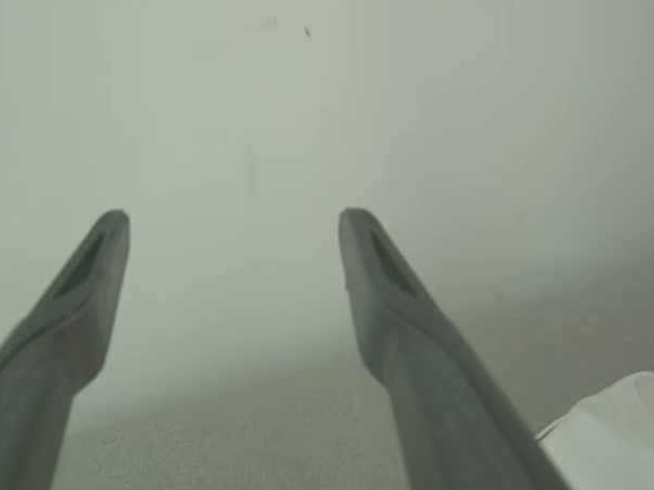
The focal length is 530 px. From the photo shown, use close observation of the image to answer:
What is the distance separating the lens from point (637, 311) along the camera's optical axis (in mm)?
445

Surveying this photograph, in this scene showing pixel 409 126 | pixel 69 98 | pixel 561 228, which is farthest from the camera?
pixel 561 228

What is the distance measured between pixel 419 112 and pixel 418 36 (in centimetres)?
7.3

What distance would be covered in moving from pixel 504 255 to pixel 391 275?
1.832ft

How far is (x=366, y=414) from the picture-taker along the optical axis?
1.250ft

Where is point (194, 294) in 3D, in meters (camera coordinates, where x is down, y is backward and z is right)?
(0.053, -0.552, -0.142)

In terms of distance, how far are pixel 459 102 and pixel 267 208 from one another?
0.718 feet

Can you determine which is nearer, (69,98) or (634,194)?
(69,98)

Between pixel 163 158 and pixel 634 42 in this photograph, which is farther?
pixel 634 42

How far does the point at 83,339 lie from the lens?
0.265ft

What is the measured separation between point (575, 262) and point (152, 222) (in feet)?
1.566

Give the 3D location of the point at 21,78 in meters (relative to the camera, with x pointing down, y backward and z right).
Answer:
(-0.154, -0.433, -0.280)

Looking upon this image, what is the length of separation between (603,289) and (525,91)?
210 millimetres

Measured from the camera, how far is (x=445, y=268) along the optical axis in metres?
0.617

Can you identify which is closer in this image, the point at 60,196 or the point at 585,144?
the point at 60,196

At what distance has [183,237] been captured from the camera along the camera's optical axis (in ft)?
1.726

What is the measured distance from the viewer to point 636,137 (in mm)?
618

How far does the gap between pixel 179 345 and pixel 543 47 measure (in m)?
0.484

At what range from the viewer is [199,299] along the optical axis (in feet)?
1.822

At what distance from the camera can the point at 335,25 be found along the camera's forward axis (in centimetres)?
49.2

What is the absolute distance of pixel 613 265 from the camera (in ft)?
2.194

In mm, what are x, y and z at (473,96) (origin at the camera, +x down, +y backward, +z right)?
(-150, -553, 143)

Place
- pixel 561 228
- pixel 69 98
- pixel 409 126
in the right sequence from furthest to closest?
pixel 561 228 → pixel 409 126 → pixel 69 98
